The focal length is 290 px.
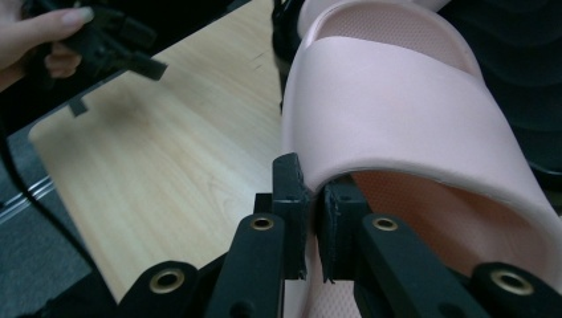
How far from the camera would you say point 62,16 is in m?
0.268

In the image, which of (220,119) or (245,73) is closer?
(220,119)

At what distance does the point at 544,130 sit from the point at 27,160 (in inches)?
60.76

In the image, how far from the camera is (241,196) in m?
0.296

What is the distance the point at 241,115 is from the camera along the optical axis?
36.7 centimetres

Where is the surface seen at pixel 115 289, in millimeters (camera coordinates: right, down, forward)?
(-146, 116, 254)

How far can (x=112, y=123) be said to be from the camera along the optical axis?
387mm

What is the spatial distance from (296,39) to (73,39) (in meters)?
0.221

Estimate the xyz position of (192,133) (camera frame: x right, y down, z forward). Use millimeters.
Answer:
(-109, -32, 359)

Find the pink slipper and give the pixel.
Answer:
(403,105)

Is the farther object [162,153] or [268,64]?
[268,64]

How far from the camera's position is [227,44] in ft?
1.543

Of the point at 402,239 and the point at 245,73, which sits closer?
the point at 402,239

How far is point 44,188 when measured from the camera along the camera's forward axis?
1.071 m

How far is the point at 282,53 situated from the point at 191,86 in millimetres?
199

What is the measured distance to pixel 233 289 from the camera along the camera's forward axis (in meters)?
0.051

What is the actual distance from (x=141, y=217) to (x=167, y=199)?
0.031 m

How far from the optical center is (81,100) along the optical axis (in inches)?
16.83
